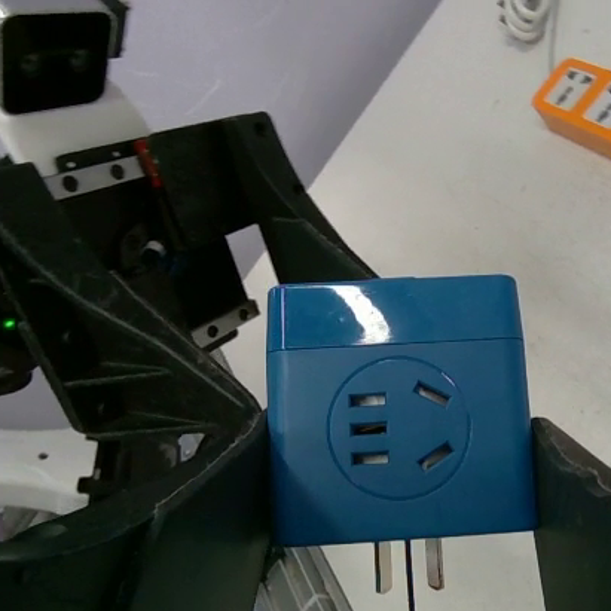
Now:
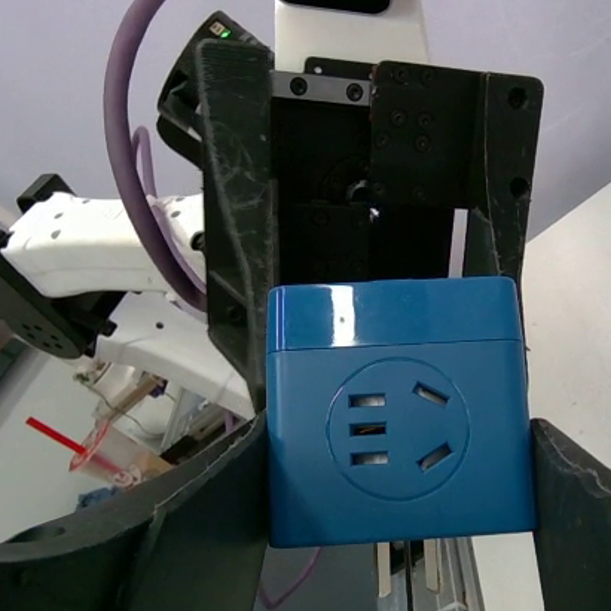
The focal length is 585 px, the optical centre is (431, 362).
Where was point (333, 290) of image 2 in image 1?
moved
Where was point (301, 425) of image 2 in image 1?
moved
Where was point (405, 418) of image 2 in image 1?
moved
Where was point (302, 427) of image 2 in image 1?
moved
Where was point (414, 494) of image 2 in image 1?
moved
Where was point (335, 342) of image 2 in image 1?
moved
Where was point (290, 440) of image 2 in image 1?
moved
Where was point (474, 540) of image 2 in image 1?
hidden
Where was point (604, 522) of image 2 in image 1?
on the gripper
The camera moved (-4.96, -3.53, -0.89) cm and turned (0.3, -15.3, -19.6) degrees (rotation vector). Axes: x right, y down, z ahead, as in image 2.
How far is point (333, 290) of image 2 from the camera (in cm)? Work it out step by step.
Match in image 1: it moved, so can't triangulate
Estimated depth ≈ 13.1 cm
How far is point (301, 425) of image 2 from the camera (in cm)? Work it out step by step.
Match in image 1: it moved, so can't triangulate
Estimated depth ≈ 12.5 cm
